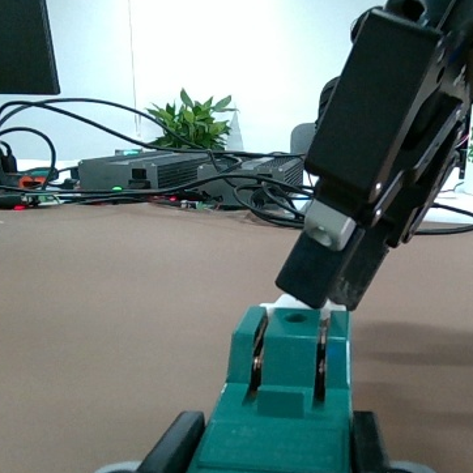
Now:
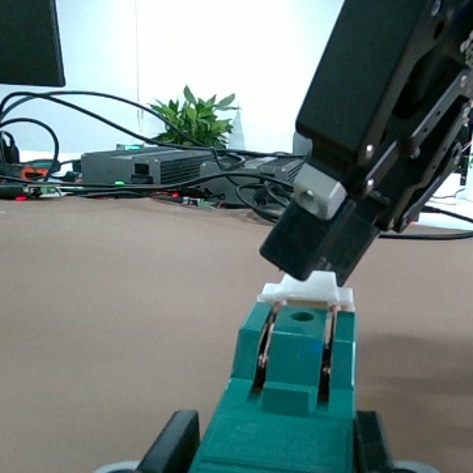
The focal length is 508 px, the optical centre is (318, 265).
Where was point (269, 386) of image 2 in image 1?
[264, 388]
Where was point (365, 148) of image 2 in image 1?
moved
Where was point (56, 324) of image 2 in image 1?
[55, 332]
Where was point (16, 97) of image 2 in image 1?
[11, 106]
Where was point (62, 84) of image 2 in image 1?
[56, 91]
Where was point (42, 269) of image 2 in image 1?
[41, 278]
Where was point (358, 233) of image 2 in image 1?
moved
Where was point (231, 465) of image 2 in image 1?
[227, 470]
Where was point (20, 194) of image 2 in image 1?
[18, 203]
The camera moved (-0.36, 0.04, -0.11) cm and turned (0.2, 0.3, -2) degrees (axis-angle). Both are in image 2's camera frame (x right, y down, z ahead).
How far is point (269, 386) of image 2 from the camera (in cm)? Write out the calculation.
Match in image 1: (264, 388)
Lens distortion: small
Corrected for the turn = (264, 388) rotated by (-0.2, -0.3, 2) degrees = (257, 388)
Parallax in x = 257 - 269 = -12 px
Pixels from centre = 257 - 318 = -61 px
Depth = (focal length * move right - pixels from centre * move ahead) / parallax = (508 * (-0.36) - (-61) * (-0.11)) / (-12) = (-182.88 - 6.71) / (-12) = -189.59 / (-12) = 15.8 cm
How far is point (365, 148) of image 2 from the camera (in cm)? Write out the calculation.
Match in image 1: it moved, so can't triangulate
Depth by eye ≈ 17.4 cm
